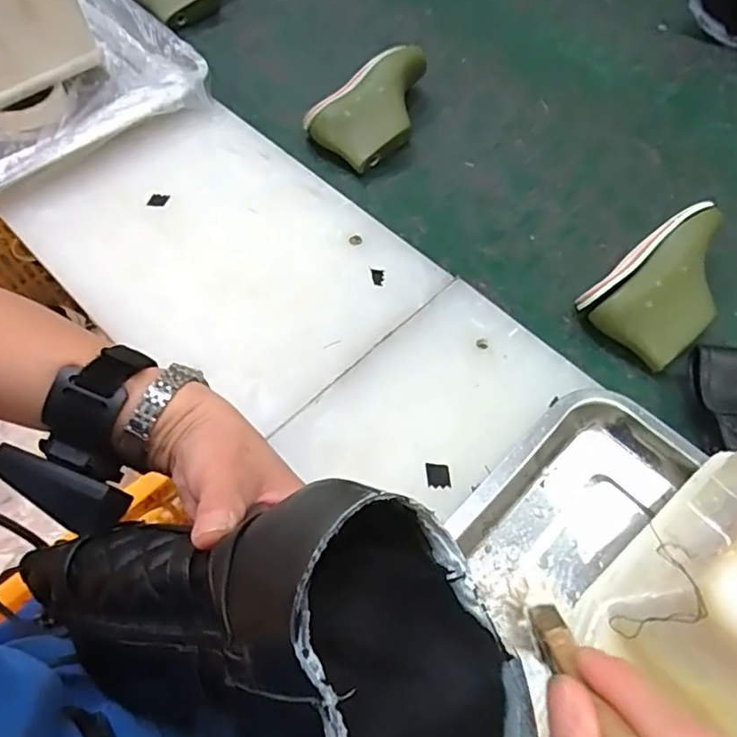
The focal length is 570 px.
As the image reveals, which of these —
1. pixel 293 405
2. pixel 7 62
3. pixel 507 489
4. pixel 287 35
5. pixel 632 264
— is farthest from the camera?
pixel 287 35

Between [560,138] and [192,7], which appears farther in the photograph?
[192,7]

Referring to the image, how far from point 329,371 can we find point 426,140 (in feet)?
1.103

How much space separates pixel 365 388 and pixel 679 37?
66.9cm

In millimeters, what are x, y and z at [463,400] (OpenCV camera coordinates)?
(73, 24, 435)

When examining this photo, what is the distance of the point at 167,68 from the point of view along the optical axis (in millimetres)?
583

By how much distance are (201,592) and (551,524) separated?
0.258 meters

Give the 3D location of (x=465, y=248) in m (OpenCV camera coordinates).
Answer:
(0.096, -0.119, 0.564)

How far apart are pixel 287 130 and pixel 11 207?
28.6 centimetres

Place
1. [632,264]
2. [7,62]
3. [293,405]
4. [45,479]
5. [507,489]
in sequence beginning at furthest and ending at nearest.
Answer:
[7,62] → [632,264] → [293,405] → [507,489] → [45,479]

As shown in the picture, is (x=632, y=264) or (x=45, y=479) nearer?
(x=45, y=479)

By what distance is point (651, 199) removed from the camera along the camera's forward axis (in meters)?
0.602

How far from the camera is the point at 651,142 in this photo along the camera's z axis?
2.071ft

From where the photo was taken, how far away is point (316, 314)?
1.552 feet

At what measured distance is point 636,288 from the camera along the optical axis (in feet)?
1.612

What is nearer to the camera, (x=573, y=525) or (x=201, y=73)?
(x=573, y=525)

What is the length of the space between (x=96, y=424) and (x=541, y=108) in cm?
58.6

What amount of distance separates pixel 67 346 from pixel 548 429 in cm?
30.8

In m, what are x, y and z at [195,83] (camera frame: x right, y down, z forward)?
(-0.175, -0.288, 0.574)

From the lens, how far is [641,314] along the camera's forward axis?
1.592 ft

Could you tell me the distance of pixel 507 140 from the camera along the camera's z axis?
2.089 feet

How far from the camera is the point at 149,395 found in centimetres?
29.3

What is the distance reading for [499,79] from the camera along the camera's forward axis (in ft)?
2.231
